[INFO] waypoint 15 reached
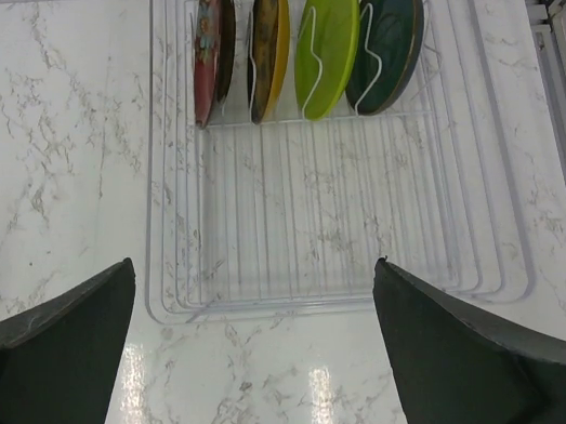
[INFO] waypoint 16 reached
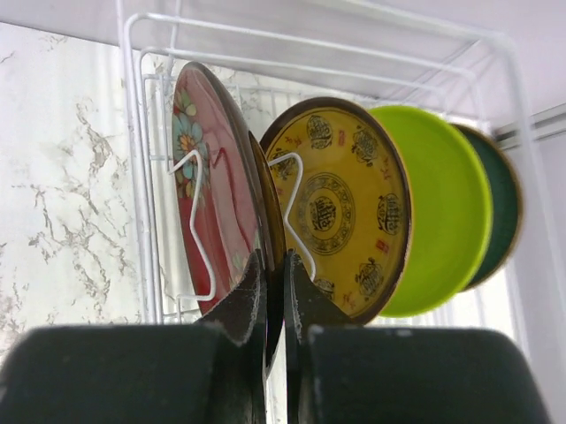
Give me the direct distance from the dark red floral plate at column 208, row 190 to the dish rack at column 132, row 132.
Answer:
12.8 cm
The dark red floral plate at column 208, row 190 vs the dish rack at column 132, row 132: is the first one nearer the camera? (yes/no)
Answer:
yes
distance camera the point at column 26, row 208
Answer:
22.6 cm
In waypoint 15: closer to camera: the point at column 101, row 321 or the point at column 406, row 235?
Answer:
the point at column 101, row 321
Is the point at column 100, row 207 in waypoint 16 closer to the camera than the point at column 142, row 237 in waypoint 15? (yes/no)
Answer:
yes
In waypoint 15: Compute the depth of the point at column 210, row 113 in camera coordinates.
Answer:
40.2 cm
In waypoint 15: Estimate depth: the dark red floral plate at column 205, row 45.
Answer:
40.2 cm
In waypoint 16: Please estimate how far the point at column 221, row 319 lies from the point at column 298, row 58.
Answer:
26.9 cm
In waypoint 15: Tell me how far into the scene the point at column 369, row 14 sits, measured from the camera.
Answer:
41.8 cm
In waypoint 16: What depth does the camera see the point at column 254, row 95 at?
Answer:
31.1 cm
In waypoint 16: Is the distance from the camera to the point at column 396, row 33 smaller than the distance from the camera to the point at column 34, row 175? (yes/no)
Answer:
no
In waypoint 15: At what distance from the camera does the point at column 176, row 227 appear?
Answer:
45.7 cm
